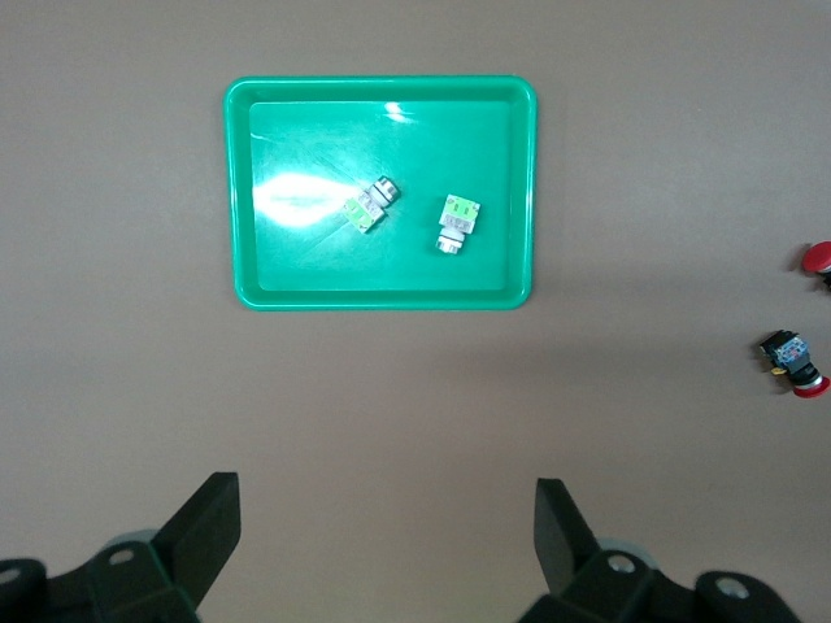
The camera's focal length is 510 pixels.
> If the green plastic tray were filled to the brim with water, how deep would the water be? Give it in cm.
2.3 cm
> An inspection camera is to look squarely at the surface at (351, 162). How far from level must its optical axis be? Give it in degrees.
90°
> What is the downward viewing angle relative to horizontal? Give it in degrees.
81°
